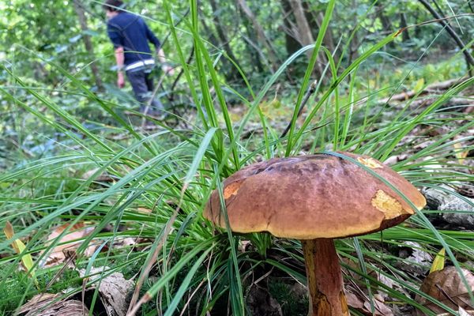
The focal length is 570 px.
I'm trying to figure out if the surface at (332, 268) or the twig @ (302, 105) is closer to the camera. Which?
The surface at (332, 268) is closer to the camera.

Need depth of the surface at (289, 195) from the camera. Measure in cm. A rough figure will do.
Approximately 84cm.

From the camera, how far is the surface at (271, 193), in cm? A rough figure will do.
About 85cm from the camera.

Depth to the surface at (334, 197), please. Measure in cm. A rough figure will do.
83cm, roughly.

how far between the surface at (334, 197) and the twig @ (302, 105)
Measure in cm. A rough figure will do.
Approximately 48cm.

